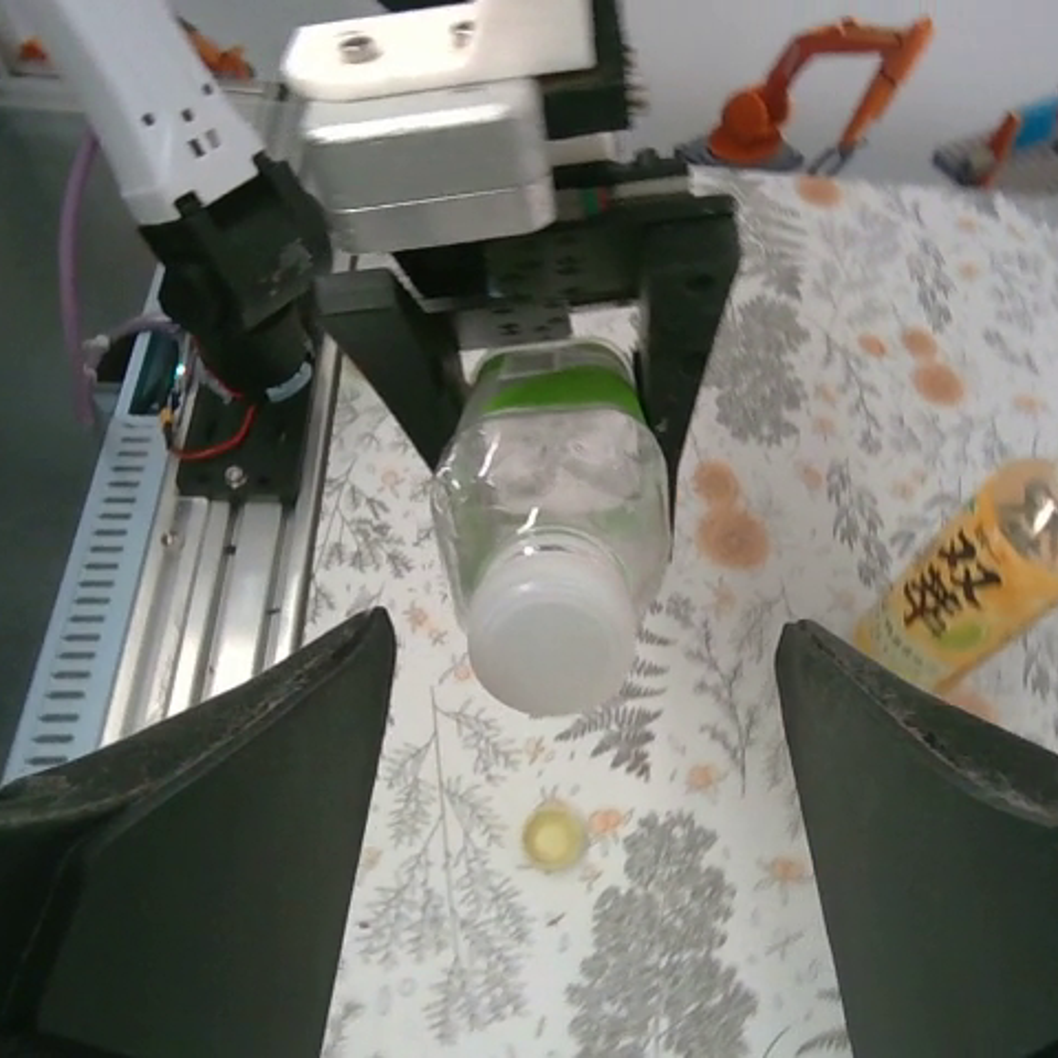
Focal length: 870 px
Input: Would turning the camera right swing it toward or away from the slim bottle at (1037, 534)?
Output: Toward.
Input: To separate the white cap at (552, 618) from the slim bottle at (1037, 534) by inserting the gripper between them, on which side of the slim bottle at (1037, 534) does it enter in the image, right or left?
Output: Left.
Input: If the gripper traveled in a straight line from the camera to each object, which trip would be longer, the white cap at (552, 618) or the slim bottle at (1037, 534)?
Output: The slim bottle.
